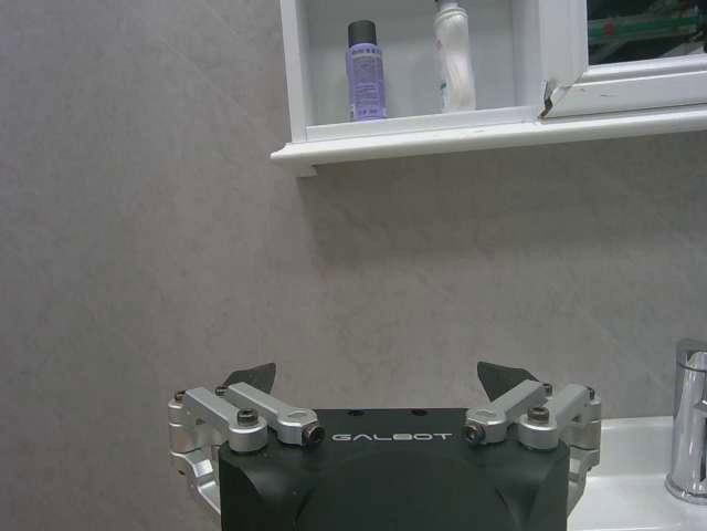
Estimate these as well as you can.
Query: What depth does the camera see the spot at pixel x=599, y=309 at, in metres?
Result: Roughly 0.588m from the viewpoint.
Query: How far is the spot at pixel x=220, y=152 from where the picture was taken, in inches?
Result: 24.2in.
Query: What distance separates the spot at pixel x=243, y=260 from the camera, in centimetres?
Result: Around 62.5cm.
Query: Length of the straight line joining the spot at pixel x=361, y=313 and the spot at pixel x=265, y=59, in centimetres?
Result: About 37.6cm apart.
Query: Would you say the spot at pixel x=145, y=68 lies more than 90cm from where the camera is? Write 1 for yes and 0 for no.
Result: 0
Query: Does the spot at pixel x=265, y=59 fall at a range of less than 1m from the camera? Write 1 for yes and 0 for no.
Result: 1
